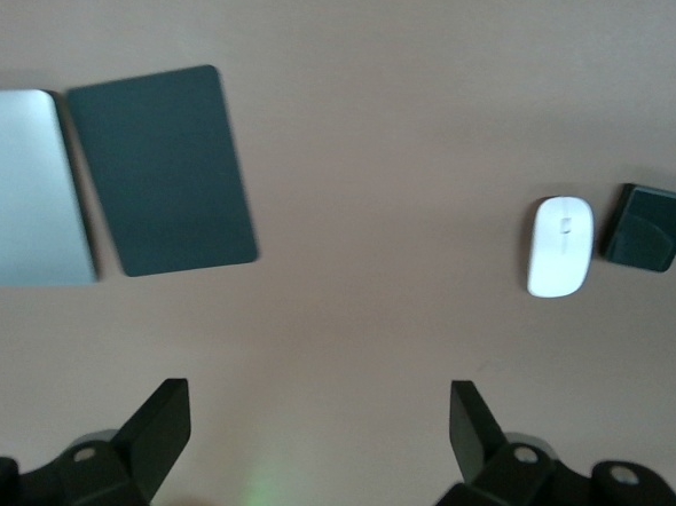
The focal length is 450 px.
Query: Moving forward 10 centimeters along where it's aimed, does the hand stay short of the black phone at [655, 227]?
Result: Yes
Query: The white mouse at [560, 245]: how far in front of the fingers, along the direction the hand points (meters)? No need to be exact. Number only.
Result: 0.29
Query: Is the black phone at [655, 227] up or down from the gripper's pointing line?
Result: up
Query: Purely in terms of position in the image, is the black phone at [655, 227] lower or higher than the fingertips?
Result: Higher
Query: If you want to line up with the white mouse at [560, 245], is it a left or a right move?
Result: right
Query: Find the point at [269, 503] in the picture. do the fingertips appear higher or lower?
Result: Higher
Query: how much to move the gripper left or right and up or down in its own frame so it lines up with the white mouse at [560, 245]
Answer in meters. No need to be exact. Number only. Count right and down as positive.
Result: 0.23, -0.03
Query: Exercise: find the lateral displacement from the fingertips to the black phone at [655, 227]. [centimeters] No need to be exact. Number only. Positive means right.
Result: 33
